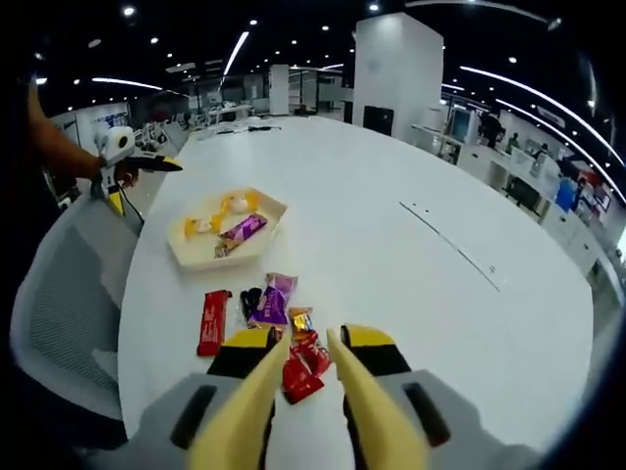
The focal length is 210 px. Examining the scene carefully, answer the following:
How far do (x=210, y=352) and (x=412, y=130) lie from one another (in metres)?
3.238

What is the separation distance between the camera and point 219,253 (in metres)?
0.285

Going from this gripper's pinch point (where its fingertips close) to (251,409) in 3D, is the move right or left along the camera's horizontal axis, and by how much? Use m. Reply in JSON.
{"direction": "left", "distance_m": 0.029}

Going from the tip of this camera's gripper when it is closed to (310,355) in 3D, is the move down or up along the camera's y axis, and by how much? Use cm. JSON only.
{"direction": "down", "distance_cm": 6.0}

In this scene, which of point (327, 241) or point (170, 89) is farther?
point (170, 89)

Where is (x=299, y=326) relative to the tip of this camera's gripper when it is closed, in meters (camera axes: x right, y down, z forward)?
(-0.022, 0.040, 0.079)

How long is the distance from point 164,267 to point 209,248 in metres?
0.088

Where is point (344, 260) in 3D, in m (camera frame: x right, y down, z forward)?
(0.051, 0.035, 0.300)

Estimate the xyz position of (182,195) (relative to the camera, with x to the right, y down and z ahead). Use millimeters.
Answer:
(-340, -111, 467)

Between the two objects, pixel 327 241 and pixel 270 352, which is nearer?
pixel 270 352

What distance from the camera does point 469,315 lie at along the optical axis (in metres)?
0.211

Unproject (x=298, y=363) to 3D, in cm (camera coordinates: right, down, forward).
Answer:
(-1.1, 12.2, 17.3)

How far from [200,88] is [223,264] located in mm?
6910

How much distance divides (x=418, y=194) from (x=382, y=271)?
1.034 ft

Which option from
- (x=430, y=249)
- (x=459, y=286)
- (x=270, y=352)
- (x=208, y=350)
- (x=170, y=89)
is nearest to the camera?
(x=270, y=352)

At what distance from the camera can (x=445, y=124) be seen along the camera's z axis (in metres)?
1.827

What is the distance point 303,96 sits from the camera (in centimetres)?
527.0

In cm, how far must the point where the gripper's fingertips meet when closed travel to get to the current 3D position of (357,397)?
7.6

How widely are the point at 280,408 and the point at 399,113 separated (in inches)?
121.12

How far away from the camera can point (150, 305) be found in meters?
0.216

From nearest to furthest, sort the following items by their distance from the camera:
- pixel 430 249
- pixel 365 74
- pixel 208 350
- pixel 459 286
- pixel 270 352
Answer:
pixel 270 352, pixel 208 350, pixel 459 286, pixel 430 249, pixel 365 74

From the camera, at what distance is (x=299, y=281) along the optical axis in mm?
269

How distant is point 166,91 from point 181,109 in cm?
91.5

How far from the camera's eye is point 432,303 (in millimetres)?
236

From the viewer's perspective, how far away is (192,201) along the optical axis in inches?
17.22

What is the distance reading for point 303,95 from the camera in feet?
17.221

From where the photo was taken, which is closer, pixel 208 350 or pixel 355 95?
pixel 208 350
